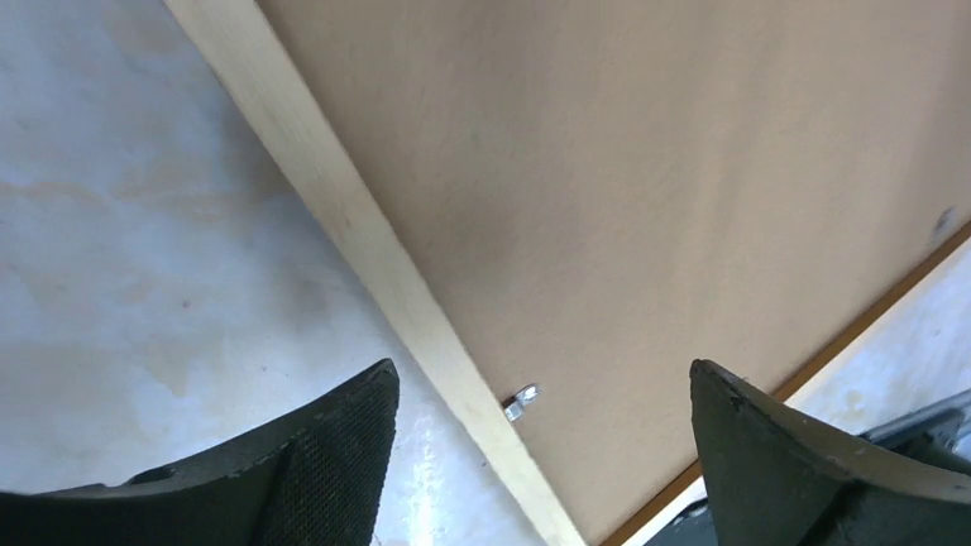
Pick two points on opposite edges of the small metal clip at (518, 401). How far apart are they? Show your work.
Actual size ≈ 1.7 cm
Endpoints: (505, 415), (536, 384)
Apparent size = √((536 - 505)² + (415 - 384)²) = 44 px
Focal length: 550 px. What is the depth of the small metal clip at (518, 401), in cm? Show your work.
Distance from the camera = focal length · actual size / apparent size = 550 · 1.7 / 44 = 21.2 cm
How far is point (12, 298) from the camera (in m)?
0.125
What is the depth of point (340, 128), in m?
0.146
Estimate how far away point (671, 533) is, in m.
0.335
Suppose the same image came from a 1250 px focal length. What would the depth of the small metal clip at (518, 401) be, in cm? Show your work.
Distance from the camera = focal length · actual size / apparent size = 1250 · 1.7 / 44 = 48.3 cm
